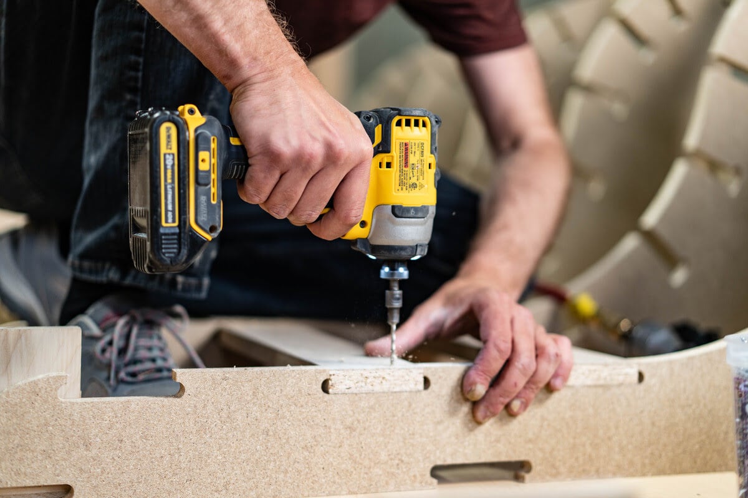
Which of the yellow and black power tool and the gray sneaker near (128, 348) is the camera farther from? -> Comparing the gray sneaker near (128, 348) and the yellow and black power tool, the more distant object is the gray sneaker.
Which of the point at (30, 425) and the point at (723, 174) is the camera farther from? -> Comparing the point at (723, 174) and the point at (30, 425), the more distant object is the point at (723, 174).
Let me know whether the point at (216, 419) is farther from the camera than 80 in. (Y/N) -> N
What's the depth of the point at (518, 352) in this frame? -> The point at (518, 352) sits 36.4 in from the camera.
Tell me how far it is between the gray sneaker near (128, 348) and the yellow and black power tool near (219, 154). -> Measured point to point, the gray sneaker near (128, 348) and the yellow and black power tool near (219, 154) are 9.5 in apart.
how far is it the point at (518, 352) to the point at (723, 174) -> The 3D distance between the point at (518, 352) and the point at (723, 174) comes to 19.3 in.
